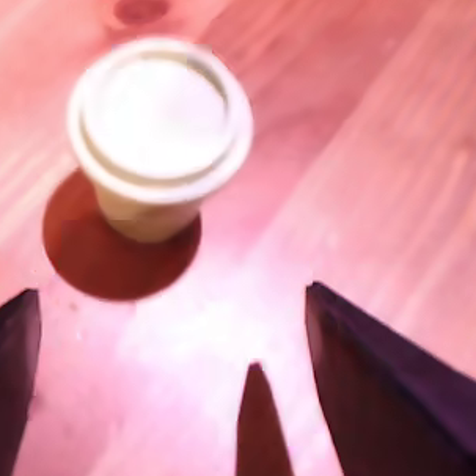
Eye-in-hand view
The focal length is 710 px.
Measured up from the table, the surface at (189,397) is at zero inches.
